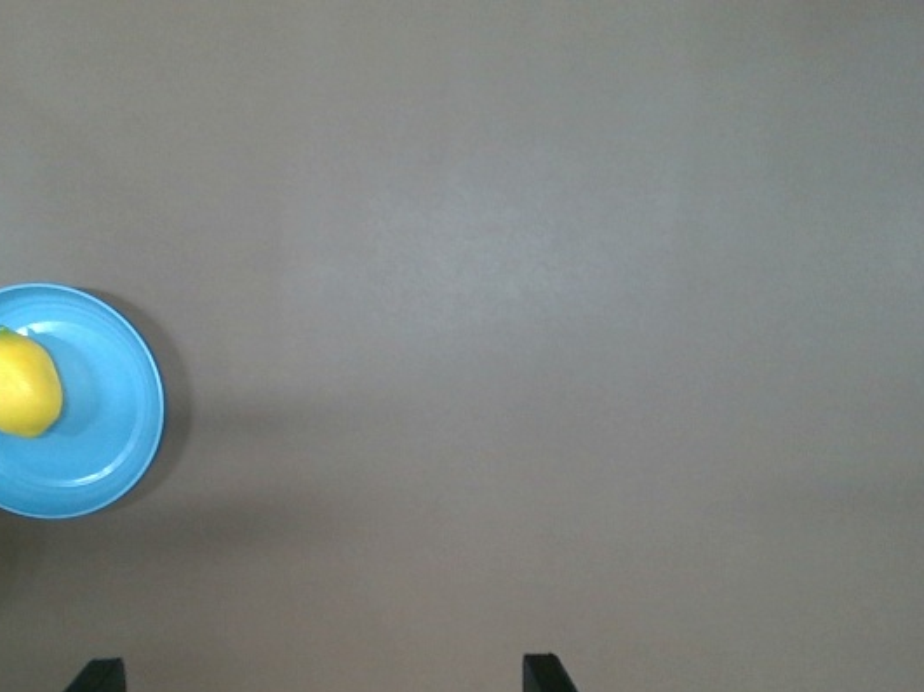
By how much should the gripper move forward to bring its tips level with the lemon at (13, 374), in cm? About 36.2 centimeters.
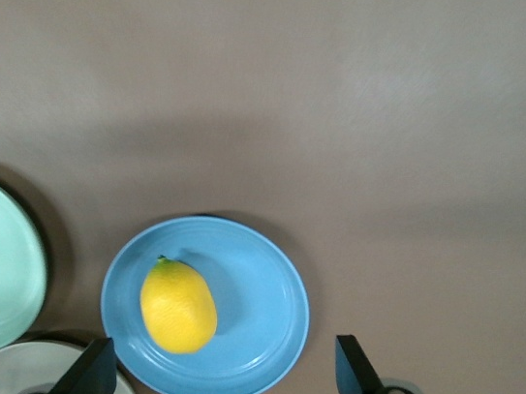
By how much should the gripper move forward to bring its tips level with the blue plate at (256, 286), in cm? About 19.3 centimeters.
